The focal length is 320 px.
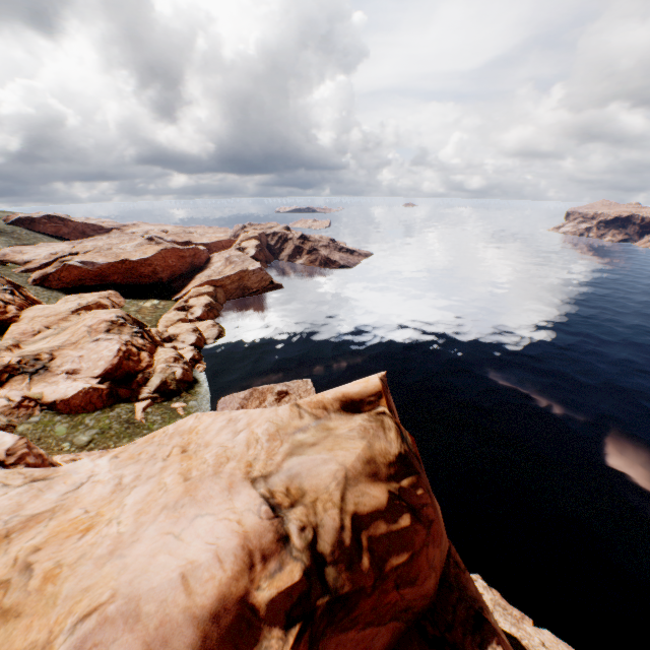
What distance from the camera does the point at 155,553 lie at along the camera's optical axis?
8.17 m

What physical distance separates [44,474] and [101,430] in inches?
1182

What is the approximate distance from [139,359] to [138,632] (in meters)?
44.8

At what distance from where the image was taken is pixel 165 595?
7121 mm

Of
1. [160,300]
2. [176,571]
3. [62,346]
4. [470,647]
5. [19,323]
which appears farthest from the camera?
[160,300]

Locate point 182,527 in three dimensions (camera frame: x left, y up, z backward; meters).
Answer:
(3.87, -5.49, -8.81)

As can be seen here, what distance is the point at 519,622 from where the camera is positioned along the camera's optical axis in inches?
893

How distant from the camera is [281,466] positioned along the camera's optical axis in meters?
11.1

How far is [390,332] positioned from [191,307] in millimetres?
41817

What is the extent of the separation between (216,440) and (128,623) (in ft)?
18.6

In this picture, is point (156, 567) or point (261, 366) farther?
point (261, 366)

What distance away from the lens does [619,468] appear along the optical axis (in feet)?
114

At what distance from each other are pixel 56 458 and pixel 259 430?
24632 mm

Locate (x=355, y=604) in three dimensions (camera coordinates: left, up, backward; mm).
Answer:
(-847, -7648, -8883)

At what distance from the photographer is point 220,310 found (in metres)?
75.2

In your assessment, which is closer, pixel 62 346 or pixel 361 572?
pixel 361 572

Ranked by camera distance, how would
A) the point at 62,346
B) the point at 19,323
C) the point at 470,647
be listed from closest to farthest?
the point at 470,647
the point at 62,346
the point at 19,323

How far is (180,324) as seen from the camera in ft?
202

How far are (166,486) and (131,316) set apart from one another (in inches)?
1930

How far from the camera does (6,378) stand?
37688 mm

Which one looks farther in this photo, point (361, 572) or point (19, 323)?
point (19, 323)

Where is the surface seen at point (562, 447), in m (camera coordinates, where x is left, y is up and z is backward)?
(-27.27, -14.07, -37.38)

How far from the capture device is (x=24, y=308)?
53781 millimetres
